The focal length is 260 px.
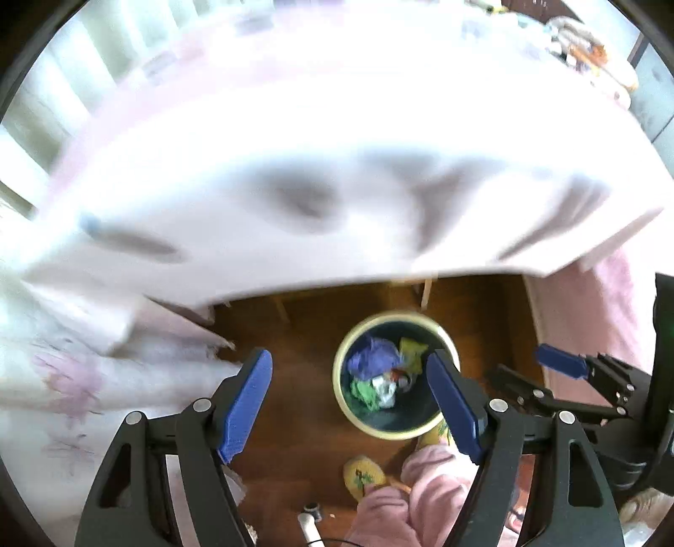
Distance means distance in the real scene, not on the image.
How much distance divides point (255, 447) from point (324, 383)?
0.971 feet

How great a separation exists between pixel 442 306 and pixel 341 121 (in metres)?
0.706

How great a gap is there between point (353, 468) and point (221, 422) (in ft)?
2.252

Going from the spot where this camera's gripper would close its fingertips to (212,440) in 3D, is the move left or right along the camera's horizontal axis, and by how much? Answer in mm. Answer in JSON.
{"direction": "left", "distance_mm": 42}

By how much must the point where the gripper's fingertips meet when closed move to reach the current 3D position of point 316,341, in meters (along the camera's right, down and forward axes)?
(-0.077, 0.120, 0.603)

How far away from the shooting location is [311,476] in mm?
610

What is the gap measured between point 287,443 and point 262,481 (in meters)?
0.167

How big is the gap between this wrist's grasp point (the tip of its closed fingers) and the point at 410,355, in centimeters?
52.5

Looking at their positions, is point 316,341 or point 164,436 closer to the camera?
point 164,436

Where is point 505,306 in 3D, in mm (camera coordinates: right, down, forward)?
(490, 62, 689)

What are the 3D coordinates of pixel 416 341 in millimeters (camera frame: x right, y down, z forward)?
(177, 132, 615)

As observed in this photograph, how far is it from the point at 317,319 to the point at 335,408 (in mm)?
259

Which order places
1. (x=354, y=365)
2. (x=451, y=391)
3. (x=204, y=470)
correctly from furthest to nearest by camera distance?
1. (x=354, y=365)
2. (x=451, y=391)
3. (x=204, y=470)

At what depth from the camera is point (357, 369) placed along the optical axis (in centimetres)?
58.7

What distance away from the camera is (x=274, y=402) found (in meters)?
0.678

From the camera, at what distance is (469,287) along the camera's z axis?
75.3 centimetres

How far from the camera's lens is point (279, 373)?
0.705m

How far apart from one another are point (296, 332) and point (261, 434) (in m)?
0.326

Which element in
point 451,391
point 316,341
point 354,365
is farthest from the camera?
point 316,341

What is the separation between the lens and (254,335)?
73.5cm

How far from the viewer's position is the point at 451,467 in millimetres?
437

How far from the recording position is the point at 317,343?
73.2 centimetres

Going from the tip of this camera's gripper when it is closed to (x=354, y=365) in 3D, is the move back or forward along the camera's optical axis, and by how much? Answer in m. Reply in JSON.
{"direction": "forward", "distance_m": 0.454}

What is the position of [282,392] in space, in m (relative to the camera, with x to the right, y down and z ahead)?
(-0.174, 0.299, 0.688)

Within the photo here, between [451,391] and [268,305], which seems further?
[268,305]

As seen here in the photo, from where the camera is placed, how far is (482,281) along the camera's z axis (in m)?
0.756
